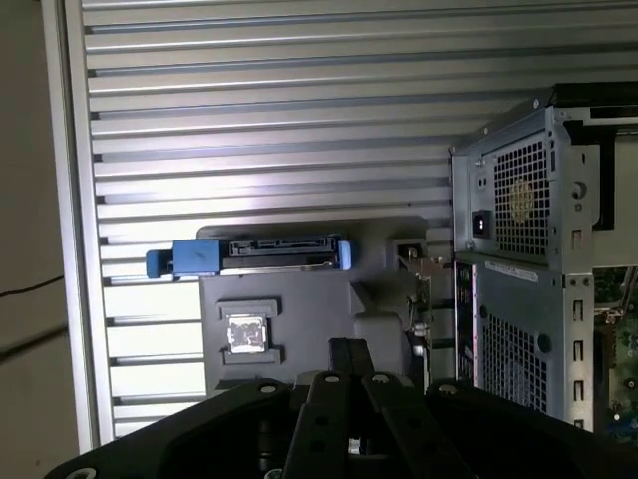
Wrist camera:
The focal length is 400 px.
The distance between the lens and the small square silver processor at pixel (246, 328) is 36 cm.
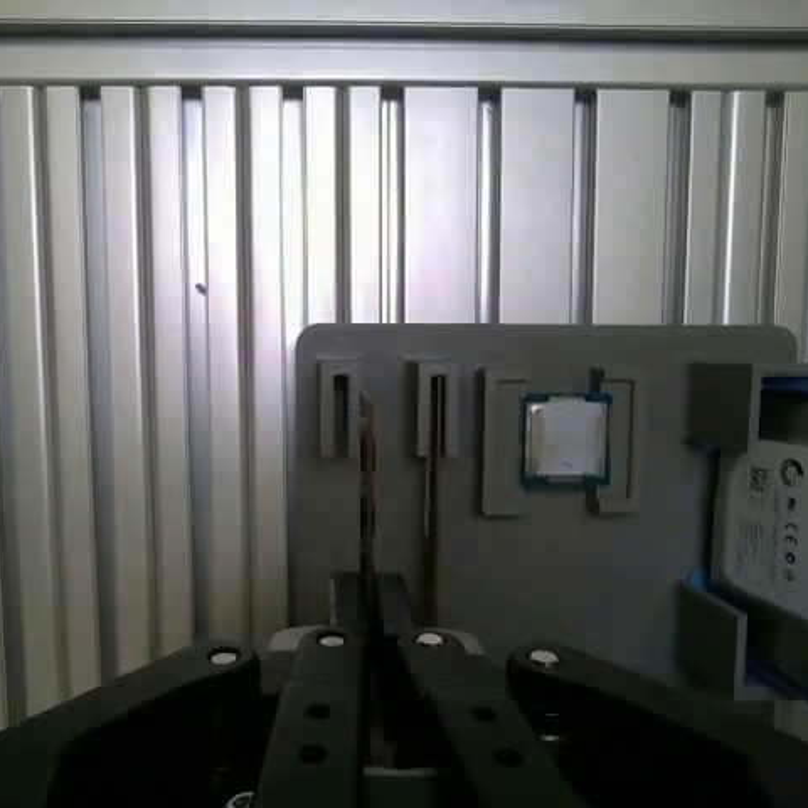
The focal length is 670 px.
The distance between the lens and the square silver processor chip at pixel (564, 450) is 26 cm.
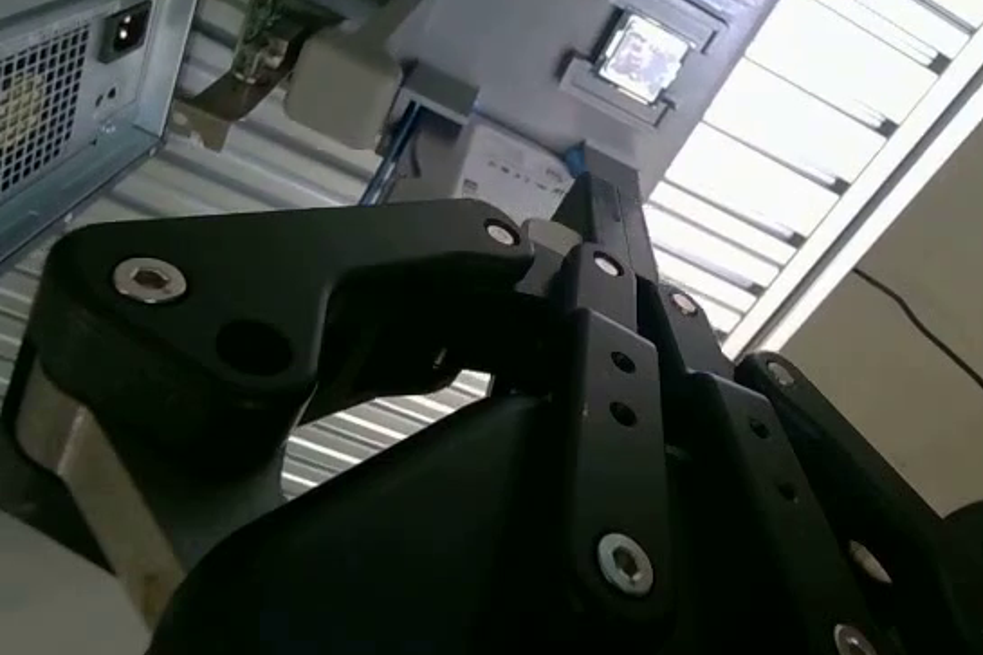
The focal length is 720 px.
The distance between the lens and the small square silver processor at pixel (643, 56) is 34 cm.
